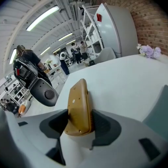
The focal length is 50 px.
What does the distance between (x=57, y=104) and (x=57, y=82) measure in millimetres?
2763

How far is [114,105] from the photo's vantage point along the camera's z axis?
112mm

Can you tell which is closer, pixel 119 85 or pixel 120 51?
pixel 119 85

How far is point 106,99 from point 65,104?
0.15 meters

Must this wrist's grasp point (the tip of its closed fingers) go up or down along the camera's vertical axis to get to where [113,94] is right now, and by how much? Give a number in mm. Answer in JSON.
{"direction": "up", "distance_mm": 24}

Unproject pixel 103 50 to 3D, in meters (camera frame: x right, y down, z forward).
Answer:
(0.404, -0.691, 0.885)

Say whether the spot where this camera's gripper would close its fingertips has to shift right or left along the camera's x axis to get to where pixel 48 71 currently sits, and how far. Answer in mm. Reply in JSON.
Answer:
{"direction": "left", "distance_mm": 1042}

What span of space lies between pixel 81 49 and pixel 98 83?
12.865ft

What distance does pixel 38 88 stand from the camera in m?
0.59

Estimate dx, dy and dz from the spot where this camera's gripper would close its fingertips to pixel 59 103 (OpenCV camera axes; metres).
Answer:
(-0.086, 0.028, 0.082)

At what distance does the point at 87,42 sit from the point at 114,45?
232.3cm

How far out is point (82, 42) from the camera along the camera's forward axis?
9.847ft

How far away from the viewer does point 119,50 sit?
2.061ft

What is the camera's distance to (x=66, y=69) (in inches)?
109.56

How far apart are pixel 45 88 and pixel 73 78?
607mm

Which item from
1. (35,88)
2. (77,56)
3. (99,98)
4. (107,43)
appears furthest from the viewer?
(77,56)

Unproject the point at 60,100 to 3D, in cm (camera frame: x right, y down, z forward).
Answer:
(-10.2, 7.4, 19.9)

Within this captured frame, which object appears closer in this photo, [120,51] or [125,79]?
[125,79]

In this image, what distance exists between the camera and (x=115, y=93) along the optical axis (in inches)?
5.41

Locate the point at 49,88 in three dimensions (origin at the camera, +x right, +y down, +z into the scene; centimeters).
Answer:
(-53.5, 6.7, 65.5)

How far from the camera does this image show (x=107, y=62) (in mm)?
332

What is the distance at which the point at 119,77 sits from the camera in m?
0.18

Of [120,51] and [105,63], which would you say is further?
[120,51]

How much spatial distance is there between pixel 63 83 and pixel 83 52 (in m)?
2.71

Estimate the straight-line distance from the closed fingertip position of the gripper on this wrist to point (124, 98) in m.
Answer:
0.13

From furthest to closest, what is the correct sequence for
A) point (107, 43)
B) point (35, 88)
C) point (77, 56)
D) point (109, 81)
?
point (77, 56)
point (107, 43)
point (35, 88)
point (109, 81)

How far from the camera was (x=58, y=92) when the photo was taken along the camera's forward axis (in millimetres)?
1821
